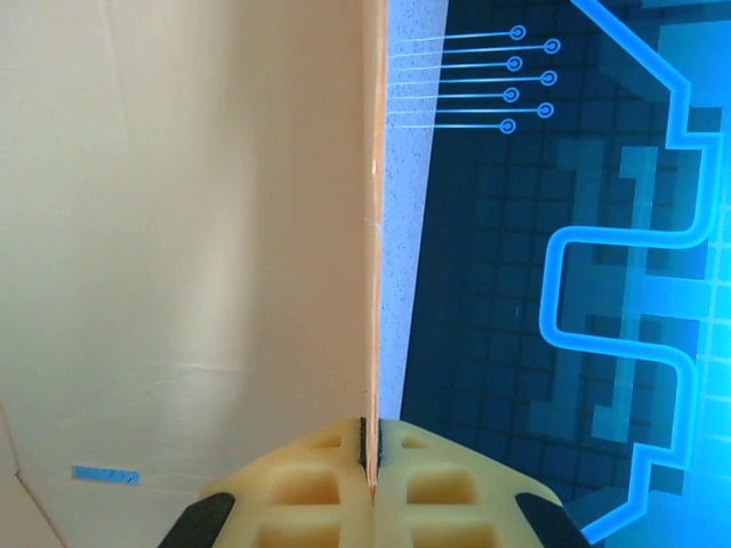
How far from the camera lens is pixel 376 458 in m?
0.072

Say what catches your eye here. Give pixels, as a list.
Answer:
- raised box panel [171,228]

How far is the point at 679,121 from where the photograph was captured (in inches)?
17.99

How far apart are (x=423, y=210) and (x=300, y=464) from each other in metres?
0.478

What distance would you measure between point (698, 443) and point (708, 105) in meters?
0.340

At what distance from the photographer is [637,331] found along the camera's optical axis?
460 millimetres

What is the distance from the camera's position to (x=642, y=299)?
460 mm

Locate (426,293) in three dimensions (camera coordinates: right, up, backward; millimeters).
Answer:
(70, -18, -531)

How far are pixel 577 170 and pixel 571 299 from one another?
0.141 meters

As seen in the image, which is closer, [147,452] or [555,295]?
[147,452]

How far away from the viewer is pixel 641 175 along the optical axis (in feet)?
1.528

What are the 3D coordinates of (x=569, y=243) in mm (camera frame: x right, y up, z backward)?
(220, 38, -485)

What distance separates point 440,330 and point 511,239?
132 millimetres

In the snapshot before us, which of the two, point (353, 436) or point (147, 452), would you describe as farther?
point (147, 452)

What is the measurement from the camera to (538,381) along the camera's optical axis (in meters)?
0.489

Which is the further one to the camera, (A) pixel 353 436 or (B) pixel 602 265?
(B) pixel 602 265

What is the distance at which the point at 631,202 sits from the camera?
0.468 meters

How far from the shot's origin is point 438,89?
0.535 m
